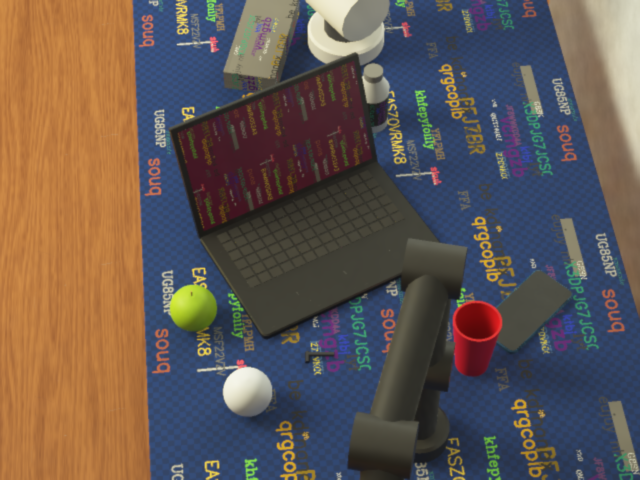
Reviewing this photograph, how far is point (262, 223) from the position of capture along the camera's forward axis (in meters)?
2.208

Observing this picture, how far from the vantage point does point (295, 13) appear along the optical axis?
8.084 ft

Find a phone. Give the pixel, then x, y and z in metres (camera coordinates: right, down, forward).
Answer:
(530,309), at (0.304, 0.100, 2.115)

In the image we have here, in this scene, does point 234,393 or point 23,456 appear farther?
point 23,456

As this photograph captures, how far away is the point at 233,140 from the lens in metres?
2.145

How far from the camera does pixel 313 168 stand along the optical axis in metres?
2.233

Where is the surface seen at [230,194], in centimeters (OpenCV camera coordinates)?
(-13.3, -6.8, 218.3)

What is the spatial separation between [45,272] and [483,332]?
4.368 ft

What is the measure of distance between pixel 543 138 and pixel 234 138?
1.689ft

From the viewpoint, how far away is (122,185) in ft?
10.649

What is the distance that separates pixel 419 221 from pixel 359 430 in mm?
667

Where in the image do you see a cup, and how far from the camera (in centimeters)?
(475, 336), 205.7 centimeters

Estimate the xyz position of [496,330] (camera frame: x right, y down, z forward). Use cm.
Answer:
(24.2, 12.4, 200.6)

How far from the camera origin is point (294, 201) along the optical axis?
7.334 ft

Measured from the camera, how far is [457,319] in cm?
200.8

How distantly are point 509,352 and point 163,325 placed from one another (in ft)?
1.630

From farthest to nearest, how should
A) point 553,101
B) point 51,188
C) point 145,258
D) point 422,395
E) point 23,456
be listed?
point 51,188, point 23,456, point 553,101, point 145,258, point 422,395

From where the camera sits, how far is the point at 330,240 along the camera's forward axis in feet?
7.177

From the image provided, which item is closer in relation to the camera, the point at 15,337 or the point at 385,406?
the point at 385,406
